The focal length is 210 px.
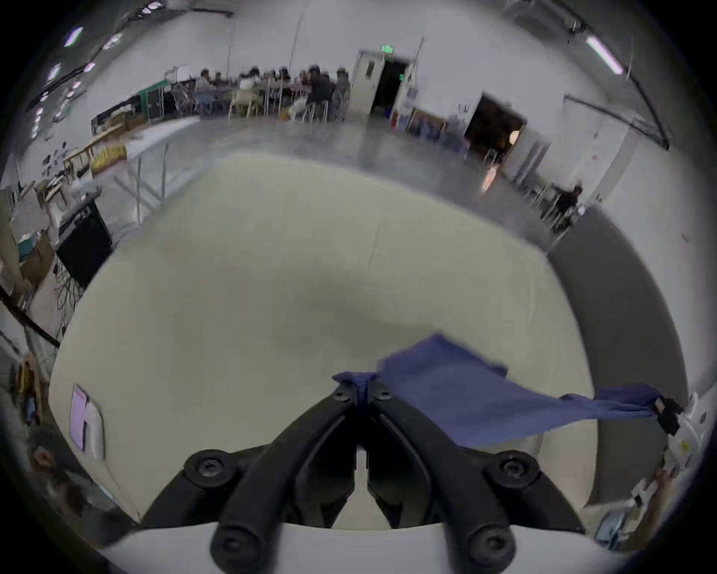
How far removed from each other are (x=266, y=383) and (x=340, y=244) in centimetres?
41.2

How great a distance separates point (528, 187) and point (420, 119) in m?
3.570

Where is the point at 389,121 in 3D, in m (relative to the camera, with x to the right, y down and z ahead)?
(0.869, -4.745, 4.854)

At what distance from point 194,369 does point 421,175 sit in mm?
3097

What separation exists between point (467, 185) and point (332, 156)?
2.234 m

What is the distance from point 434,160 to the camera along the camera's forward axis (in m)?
3.356

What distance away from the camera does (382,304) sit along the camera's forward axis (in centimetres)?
50.7

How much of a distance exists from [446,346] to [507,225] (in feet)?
9.743

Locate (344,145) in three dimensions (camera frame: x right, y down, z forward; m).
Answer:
(-0.218, -2.099, 2.688)

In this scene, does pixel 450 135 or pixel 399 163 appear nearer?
pixel 399 163

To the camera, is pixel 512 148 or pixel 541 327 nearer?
pixel 541 327

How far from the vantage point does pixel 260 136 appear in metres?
2.438

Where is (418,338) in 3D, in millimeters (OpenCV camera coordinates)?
(138, 118, 472)

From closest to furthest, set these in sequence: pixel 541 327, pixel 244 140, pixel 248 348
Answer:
pixel 248 348, pixel 541 327, pixel 244 140

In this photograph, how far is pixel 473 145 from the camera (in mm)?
5173

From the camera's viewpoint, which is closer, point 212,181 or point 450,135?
point 212,181

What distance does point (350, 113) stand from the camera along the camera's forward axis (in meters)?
4.711

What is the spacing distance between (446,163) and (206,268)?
438.9 centimetres

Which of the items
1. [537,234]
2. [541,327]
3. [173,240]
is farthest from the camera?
[537,234]

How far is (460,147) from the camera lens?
14.115ft

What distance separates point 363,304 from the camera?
49.5cm

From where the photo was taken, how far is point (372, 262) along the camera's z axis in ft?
1.922

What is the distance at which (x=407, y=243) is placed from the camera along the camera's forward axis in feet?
2.207
